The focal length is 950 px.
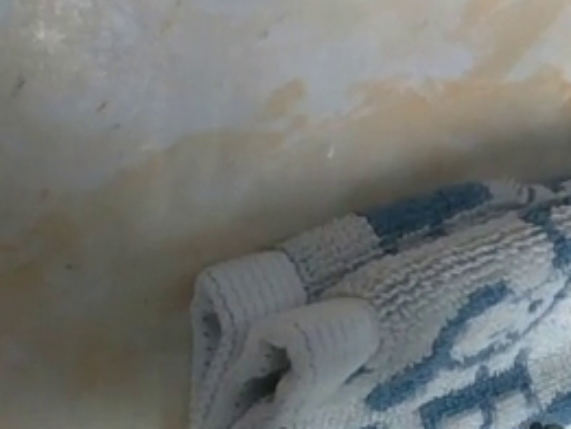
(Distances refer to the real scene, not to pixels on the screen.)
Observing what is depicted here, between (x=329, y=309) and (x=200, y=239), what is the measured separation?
0.021m

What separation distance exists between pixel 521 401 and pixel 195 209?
8.0cm

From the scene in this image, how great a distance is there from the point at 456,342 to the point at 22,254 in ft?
0.236

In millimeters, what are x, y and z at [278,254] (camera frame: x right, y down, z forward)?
(-1, 6, 138)

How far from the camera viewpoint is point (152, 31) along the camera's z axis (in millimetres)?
118

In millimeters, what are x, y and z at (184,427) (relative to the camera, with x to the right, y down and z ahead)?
(-15, 33, 146)

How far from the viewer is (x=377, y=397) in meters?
0.151

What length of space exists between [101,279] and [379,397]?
0.165 feet

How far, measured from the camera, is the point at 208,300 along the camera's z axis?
13.4 cm

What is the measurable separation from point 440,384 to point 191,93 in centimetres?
6.7

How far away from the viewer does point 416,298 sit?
0.146 meters

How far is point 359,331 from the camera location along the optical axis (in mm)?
138

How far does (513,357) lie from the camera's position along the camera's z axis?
0.551 ft

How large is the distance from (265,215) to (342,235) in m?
0.013

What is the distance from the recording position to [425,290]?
0.481 ft

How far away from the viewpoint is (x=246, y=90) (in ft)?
0.423

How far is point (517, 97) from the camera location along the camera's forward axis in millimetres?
160

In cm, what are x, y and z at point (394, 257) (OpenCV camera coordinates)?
(1.7, 0.7, 14.7)
